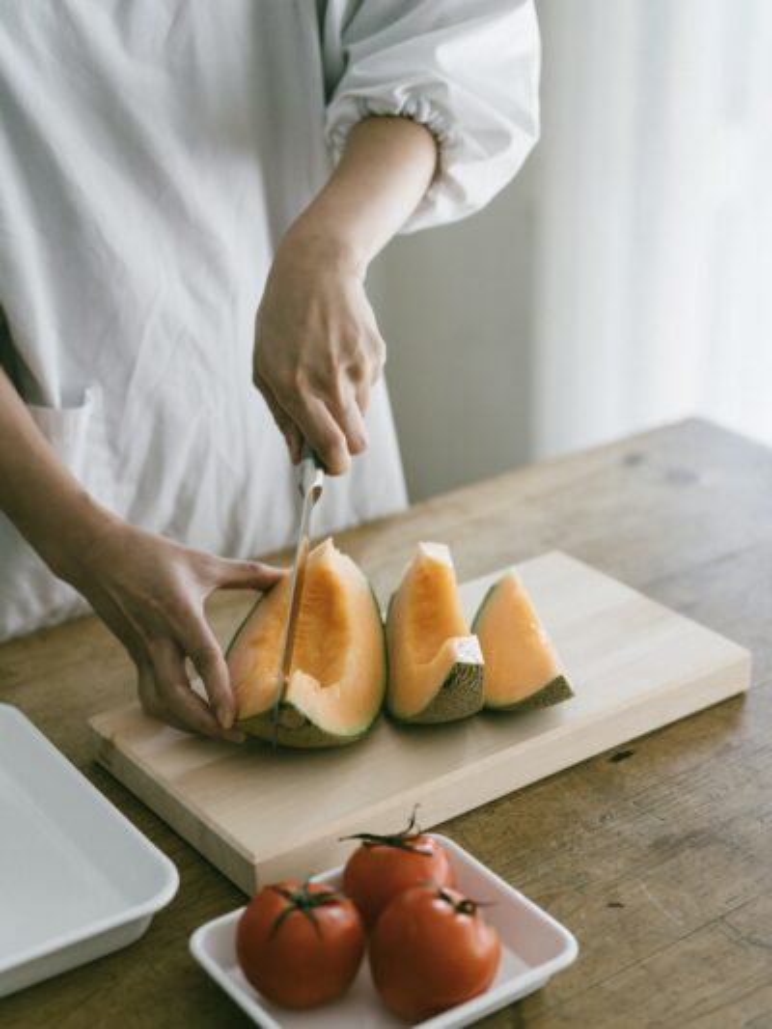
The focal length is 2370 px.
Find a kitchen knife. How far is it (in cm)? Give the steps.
Pixel: (296, 576)
Edge pixels: (276, 734), (307, 444)
Size in the image = √((307 − 276)² + (734 − 444)²) = 292 px
Actual size ≈ 16.7 cm
Depth = focal length × actual size / size in the image = 2370 × 16.7 / 292 = 135.5 cm
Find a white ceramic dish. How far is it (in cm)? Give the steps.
Pixel: (361, 1001)
Edge pixels: (222, 985), (574, 939)
Size in the image = √((574 − 222)² + (985 − 939)²) = 355 px
Actual size ≈ 17.7 cm
Depth = focal length × actual size / size in the image = 2370 × 17.7 / 355 = 118.2 cm
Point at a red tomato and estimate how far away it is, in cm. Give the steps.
Pixel: (431, 952)
Edge pixels: (385, 1002), (475, 904)
Size in the image = √((475 − 385)² + (1002 − 904)²) = 133 px
Actual size ≈ 6.4 cm
Depth = focal length × actual size / size in the image = 2370 × 6.4 / 133 = 114.0 cm
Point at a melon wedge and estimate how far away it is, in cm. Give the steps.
Pixel: (315, 661)
Edge pixels: (288, 746), (344, 555)
Size in the image = √((344 − 288)² + (746 − 555)²) = 199 px
Actual size ≈ 11.5 cm
Depth = focal length × actual size / size in the image = 2370 × 11.5 / 199 = 137.0 cm
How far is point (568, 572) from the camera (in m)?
1.55
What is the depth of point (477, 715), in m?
1.39
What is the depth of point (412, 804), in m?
1.31
